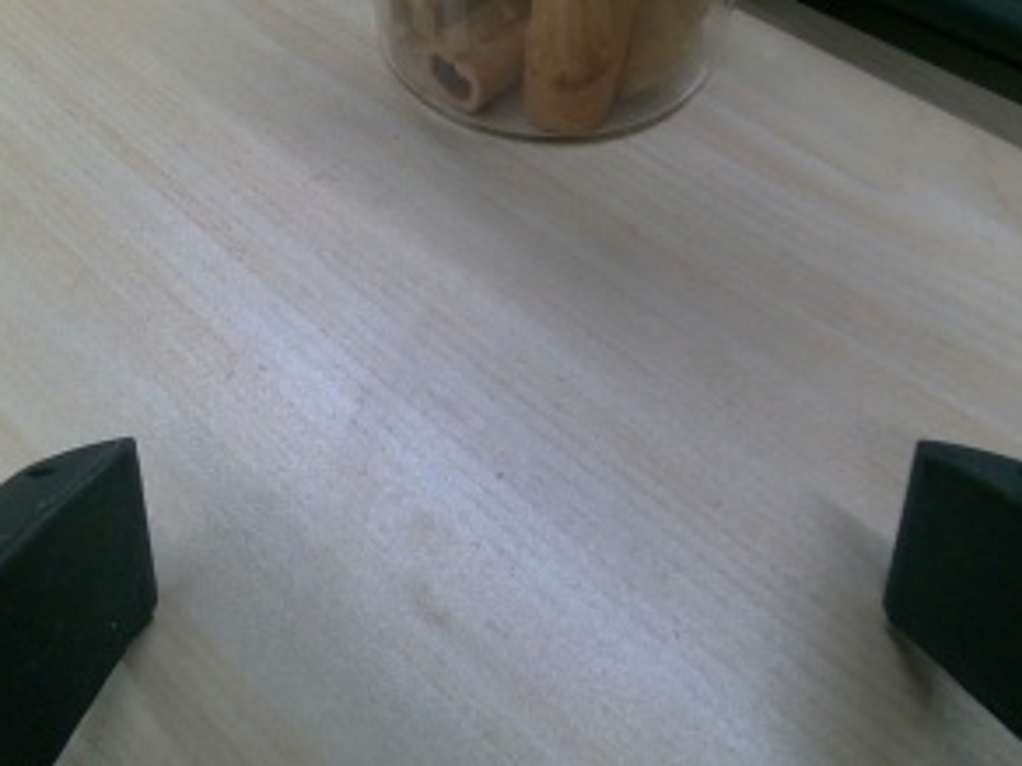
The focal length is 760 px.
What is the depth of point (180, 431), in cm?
10.8
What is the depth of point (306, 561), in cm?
9.9
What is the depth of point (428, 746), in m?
0.089
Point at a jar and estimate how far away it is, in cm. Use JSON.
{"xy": [537, 68], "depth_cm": 12.1}
